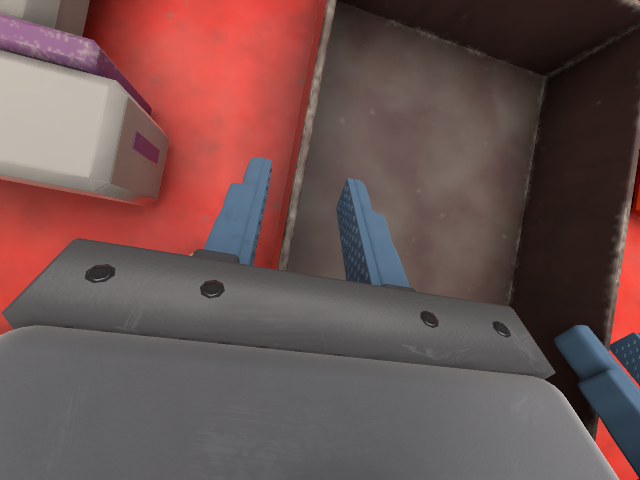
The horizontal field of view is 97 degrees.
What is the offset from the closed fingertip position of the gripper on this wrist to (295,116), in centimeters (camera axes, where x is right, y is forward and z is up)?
(-1.2, 7.1, 6.8)

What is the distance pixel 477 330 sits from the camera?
0.070m

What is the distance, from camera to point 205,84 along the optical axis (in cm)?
20.8

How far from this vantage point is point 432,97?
239 millimetres

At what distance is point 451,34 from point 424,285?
209 mm

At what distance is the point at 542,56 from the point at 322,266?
0.256 meters

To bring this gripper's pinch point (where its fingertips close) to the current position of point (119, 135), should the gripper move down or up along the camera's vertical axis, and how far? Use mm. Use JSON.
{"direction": "up", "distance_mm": 21}

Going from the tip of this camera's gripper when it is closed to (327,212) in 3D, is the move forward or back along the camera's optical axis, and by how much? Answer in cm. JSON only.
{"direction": "forward", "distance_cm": 7.2}

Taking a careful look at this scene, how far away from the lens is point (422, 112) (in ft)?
0.777

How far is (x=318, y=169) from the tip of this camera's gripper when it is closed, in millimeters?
75

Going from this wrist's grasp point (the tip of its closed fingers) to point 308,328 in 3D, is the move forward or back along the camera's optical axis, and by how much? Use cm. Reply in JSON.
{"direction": "back", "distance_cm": 9.2}

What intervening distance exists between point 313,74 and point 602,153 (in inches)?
8.51

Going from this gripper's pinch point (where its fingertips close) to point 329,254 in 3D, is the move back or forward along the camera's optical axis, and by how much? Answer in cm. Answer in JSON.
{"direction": "forward", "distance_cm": 7.2}

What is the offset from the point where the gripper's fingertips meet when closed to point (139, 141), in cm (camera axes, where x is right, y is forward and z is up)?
(-9.2, 0.5, 2.5)

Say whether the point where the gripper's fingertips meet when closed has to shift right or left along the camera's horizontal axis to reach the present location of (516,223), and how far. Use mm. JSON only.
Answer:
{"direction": "right", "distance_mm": 186}

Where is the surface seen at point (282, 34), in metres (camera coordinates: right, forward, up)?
(-0.029, 0.218, 0.159)

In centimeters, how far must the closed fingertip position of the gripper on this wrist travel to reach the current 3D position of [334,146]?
8.7

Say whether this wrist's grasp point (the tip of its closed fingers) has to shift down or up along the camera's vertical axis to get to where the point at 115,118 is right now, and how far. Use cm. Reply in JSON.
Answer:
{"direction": "up", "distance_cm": 2.9}

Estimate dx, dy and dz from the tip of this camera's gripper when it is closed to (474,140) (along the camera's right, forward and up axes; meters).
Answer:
(0.142, 0.097, 0.058)

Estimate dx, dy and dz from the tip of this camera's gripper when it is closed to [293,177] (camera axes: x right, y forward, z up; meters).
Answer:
(-0.006, -0.005, 0.003)
